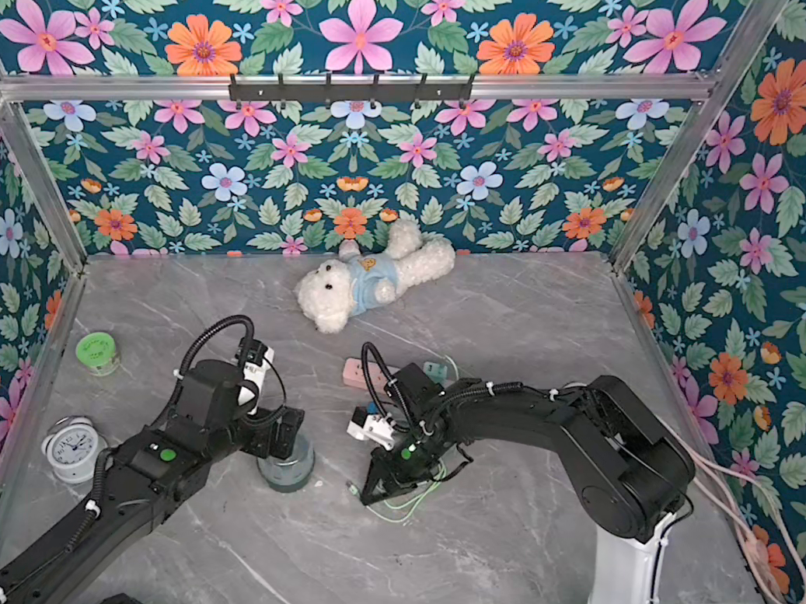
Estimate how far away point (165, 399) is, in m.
1.02
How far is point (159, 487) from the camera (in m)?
0.55
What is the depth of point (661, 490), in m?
0.52
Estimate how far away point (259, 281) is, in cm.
118.7
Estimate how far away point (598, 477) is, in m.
0.51
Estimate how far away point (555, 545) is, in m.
0.86
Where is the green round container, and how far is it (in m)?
(95, 353), 1.019 m
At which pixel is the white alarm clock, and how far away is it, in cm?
(72, 445), 92.3 cm
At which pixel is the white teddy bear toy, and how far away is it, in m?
(330, 291), 1.060 m
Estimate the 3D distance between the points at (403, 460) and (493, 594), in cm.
22.6
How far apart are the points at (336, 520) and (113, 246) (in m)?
0.76
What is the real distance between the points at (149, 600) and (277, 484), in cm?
23.7
